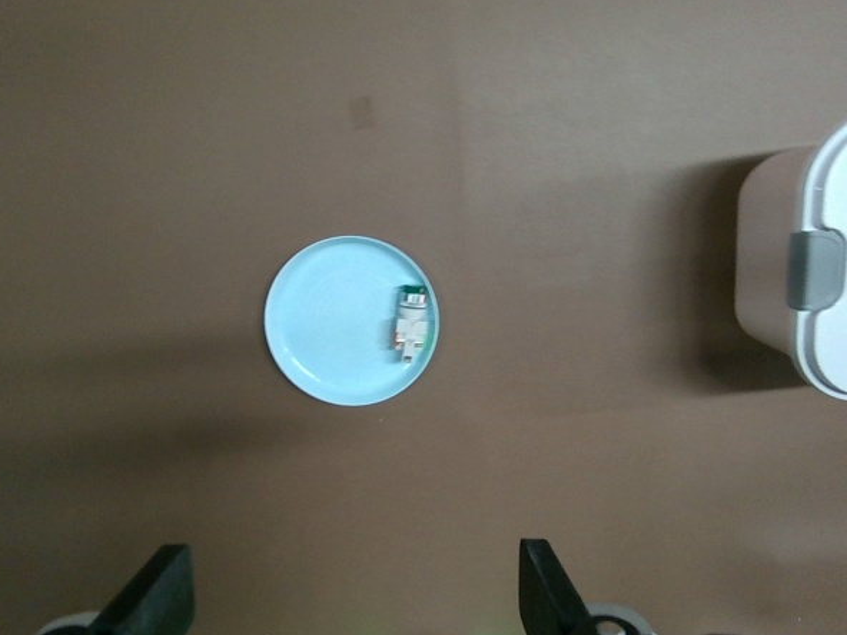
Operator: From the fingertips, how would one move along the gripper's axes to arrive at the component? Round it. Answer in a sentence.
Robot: 1 inch right, 2 inches up and 16 inches forward to get there.
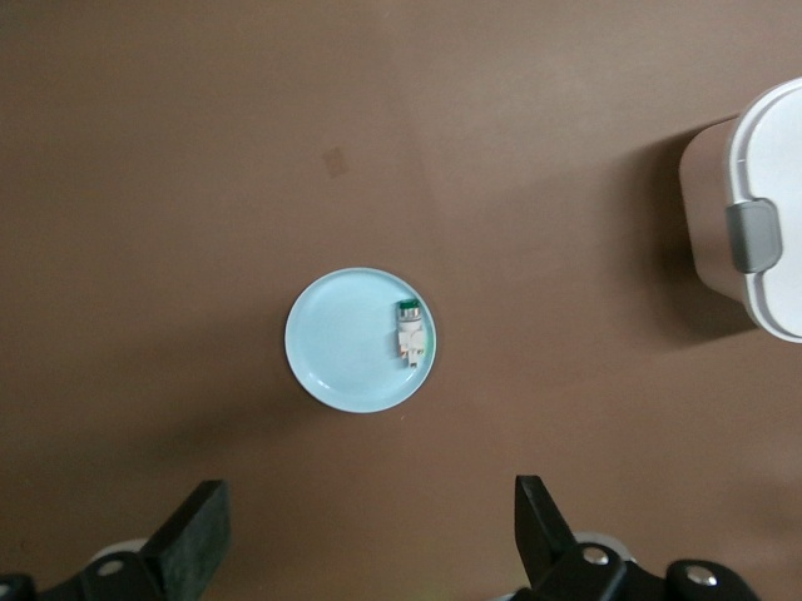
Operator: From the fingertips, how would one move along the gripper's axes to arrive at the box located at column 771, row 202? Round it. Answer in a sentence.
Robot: 13 inches right, 5 inches up and 11 inches forward to get there.
